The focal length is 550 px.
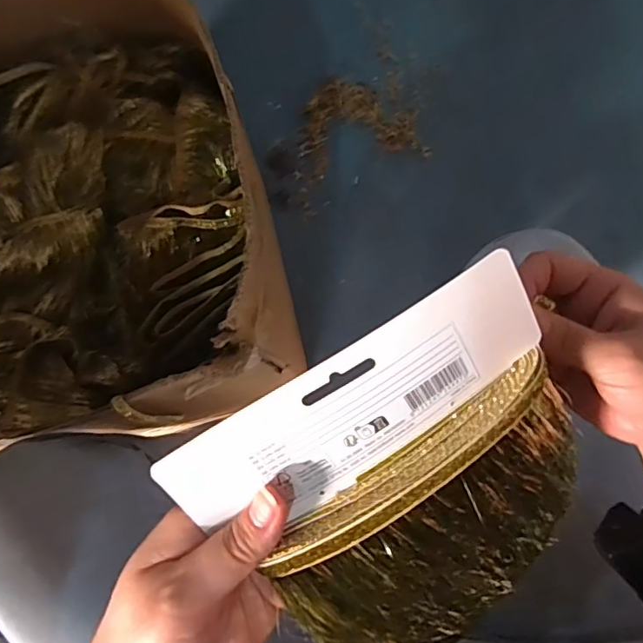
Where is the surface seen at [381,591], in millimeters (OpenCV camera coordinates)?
(28, 121, 244)

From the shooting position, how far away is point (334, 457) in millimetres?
227

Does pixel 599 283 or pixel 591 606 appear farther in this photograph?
pixel 591 606

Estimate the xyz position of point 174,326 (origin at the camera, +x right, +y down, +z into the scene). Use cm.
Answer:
(-18.1, 0.6, 70.1)

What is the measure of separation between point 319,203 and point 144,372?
1.612 ft

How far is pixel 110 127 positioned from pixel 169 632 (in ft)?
2.158

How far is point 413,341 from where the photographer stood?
0.698 ft

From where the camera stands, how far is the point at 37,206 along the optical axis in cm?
70.9

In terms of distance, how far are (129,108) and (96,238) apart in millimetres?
182

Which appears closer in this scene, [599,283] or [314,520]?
[314,520]

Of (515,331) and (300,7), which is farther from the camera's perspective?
(300,7)

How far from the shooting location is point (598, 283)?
0.259 m

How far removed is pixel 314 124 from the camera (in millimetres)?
1013

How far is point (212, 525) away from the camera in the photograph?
0.233 metres

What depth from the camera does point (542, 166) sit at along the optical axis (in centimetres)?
99.3

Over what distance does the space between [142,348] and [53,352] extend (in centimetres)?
10.4

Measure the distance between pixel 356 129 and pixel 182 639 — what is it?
952mm

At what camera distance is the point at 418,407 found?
0.741 feet

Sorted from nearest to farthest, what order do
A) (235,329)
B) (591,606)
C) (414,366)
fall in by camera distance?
1. (414,366)
2. (591,606)
3. (235,329)

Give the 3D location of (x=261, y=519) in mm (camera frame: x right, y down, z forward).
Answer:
(-24, 79, 223)

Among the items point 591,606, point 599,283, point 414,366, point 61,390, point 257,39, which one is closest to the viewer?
point 414,366

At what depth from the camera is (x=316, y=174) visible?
103.8cm

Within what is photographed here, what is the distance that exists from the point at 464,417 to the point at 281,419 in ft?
0.254
